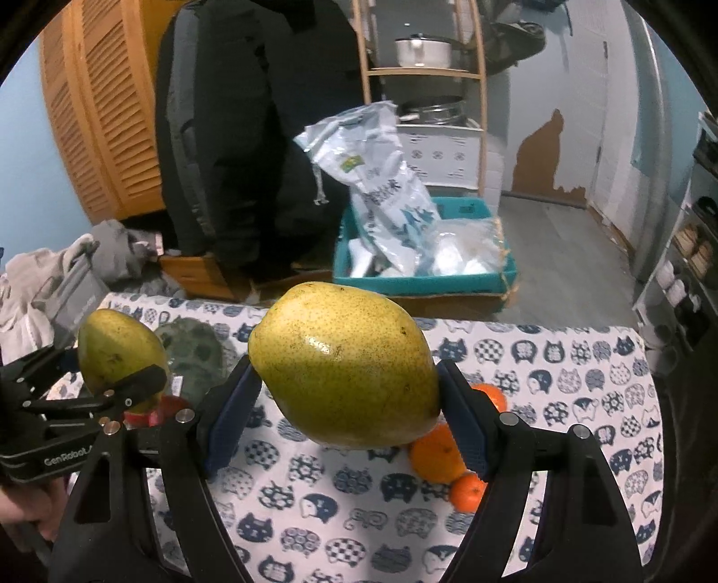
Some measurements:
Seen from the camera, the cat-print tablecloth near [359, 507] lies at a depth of 9.0 in.
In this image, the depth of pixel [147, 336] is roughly 6.0 in.
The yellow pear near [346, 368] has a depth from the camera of 3.4 in.
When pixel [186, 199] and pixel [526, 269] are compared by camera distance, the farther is pixel [526, 269].
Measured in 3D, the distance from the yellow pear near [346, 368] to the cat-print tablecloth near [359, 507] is 9.9 in.
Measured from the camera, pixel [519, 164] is 47.9 in away.
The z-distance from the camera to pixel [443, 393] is 3.9 in.
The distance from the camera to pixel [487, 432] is 2.6 in.
